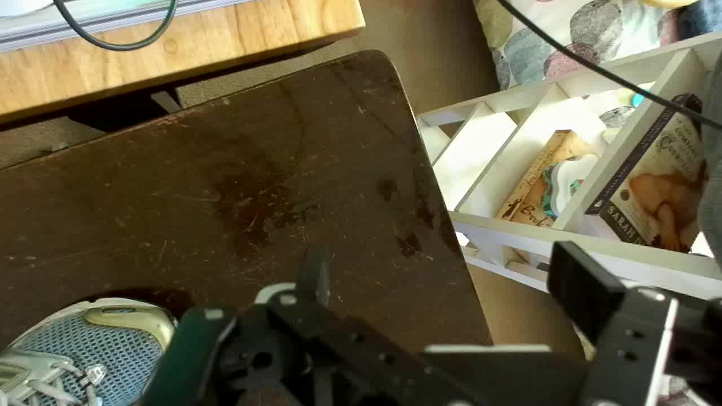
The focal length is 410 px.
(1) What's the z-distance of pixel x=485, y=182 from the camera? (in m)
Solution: 0.764 meters
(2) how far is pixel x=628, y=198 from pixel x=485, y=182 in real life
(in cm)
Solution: 26.8 centimeters
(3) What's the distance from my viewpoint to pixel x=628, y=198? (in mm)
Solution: 521 millimeters
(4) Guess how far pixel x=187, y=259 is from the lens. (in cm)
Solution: 41.3 centimeters
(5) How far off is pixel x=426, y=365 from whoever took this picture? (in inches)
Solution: 3.2 inches
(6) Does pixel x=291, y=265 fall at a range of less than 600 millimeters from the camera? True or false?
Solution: True
